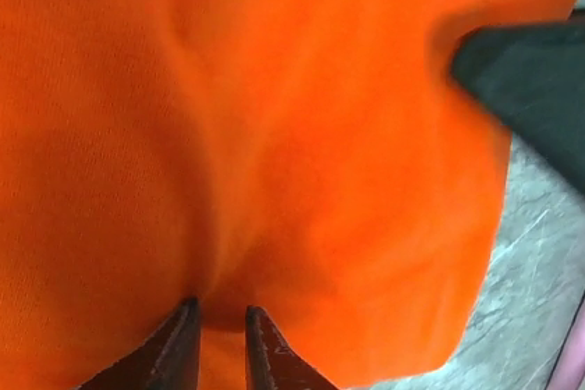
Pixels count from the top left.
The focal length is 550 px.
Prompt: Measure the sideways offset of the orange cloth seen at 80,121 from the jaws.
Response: It comes to 29 mm to the left.

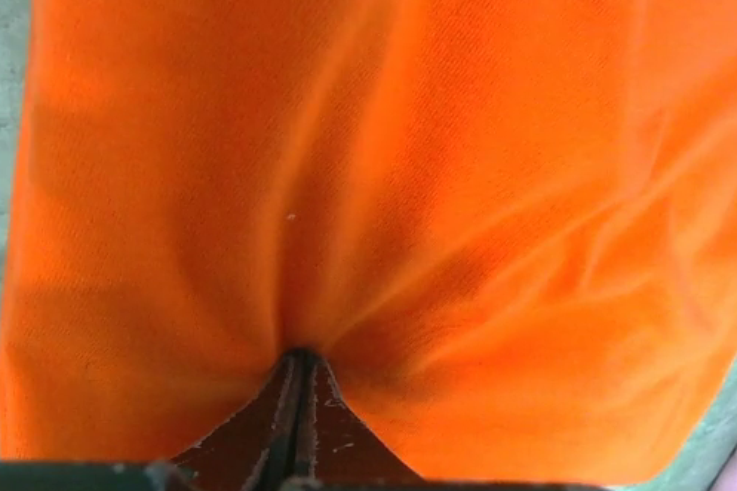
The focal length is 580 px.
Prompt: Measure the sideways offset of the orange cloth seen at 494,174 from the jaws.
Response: It comes to 43 mm to the right.

